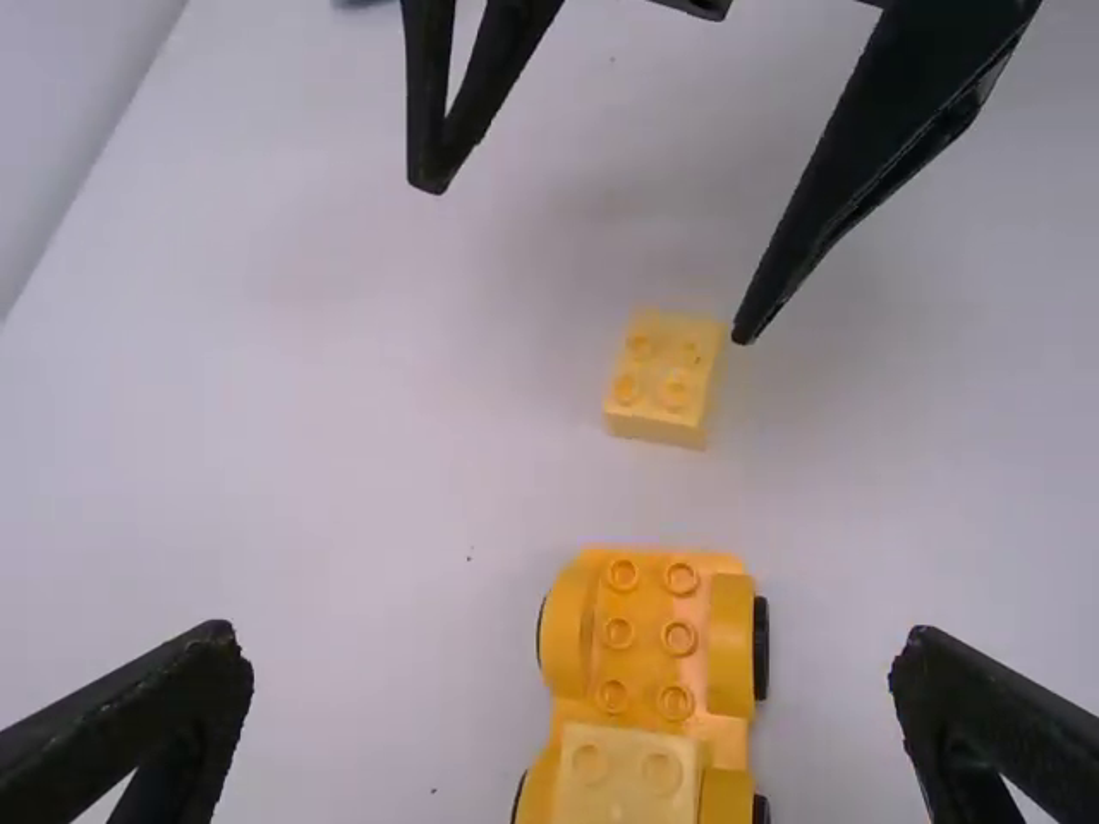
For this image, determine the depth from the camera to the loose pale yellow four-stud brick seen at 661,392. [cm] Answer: 21.0 cm
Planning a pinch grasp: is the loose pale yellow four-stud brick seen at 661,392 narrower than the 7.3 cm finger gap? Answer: Yes
